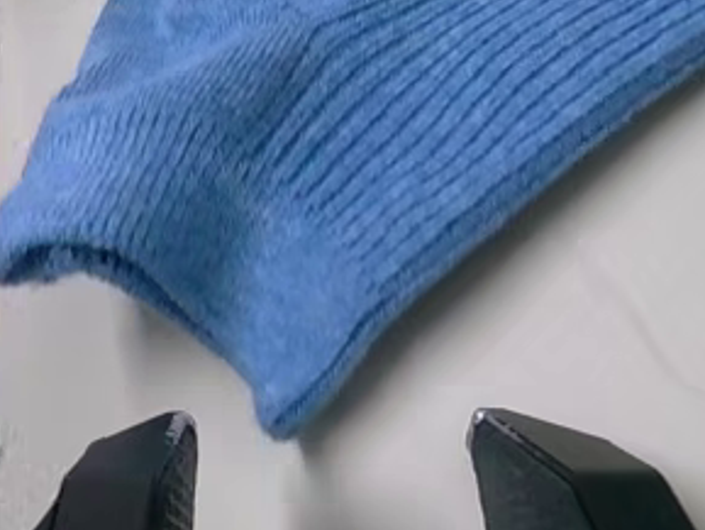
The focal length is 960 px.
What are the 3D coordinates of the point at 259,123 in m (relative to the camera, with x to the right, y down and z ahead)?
(-0.013, -0.018, 0.128)

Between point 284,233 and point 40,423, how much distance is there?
0.056 m

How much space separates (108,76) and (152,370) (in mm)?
46

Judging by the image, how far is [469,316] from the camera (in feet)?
0.374

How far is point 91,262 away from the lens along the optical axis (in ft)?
0.397

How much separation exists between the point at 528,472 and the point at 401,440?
26mm

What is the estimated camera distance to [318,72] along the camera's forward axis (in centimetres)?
12.9

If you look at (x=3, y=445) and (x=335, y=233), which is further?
(x=3, y=445)

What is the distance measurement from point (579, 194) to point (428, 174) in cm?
1.8

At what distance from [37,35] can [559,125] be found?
0.137m

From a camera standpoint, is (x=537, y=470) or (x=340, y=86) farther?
(x=340, y=86)

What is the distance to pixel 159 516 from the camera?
0.234 ft

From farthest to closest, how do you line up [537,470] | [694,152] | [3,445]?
[3,445], [694,152], [537,470]

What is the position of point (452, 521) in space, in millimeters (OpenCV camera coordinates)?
(11, 28, 103)

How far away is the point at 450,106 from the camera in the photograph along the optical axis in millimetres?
121

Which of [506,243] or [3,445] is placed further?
[3,445]

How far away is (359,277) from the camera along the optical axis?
11.5 centimetres

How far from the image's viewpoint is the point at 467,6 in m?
0.128

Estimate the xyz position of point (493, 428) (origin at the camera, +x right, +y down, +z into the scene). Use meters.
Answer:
(0.014, 0.017, 0.096)

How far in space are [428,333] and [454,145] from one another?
2.3 cm

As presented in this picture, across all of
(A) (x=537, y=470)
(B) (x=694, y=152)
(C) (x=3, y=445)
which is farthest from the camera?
(C) (x=3, y=445)

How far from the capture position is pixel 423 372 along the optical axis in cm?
11.4

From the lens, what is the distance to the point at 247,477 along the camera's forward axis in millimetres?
119
